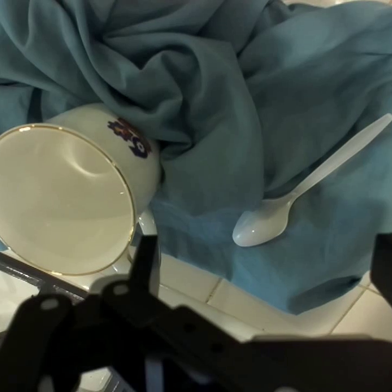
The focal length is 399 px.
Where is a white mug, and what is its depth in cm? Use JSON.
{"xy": [55, 198], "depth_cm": 22.3}
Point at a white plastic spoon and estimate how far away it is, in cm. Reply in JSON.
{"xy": [273, 219], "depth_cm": 29.4}
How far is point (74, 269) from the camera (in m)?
0.23
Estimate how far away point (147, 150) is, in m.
0.25
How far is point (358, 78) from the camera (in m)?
0.26
